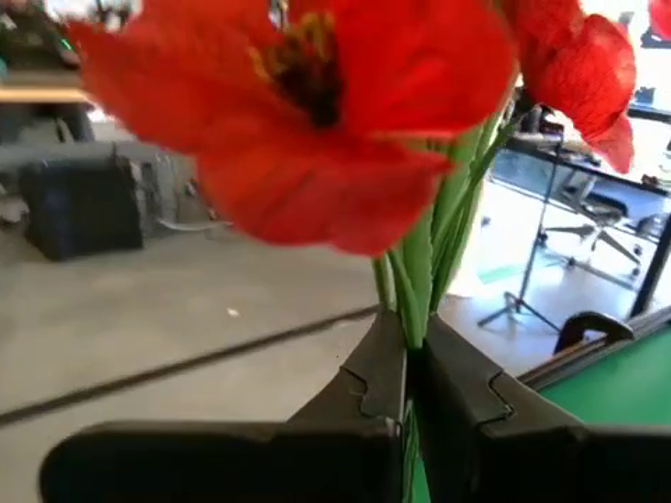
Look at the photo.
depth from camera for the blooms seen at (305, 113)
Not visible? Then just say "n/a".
approx. 7.2 cm
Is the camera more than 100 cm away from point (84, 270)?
yep
